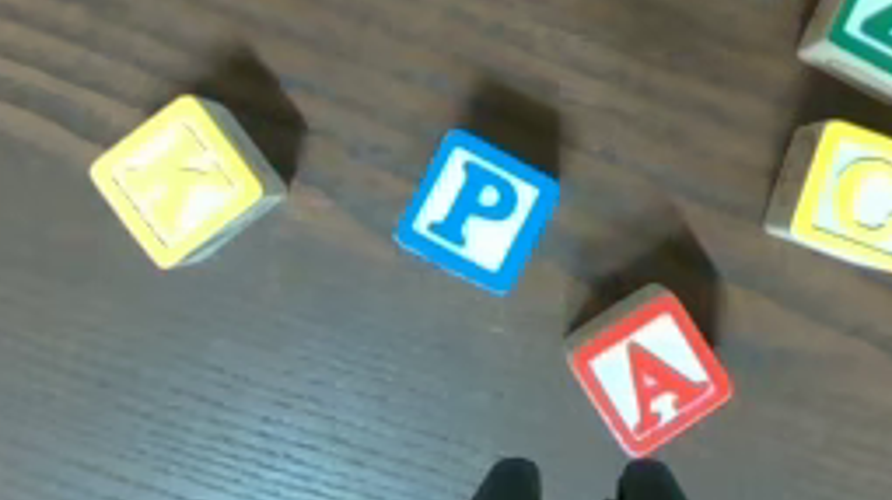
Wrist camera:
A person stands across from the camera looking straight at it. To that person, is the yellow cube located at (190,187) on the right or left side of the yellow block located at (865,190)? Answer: right
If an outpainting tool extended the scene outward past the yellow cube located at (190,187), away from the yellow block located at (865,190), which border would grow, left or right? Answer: left
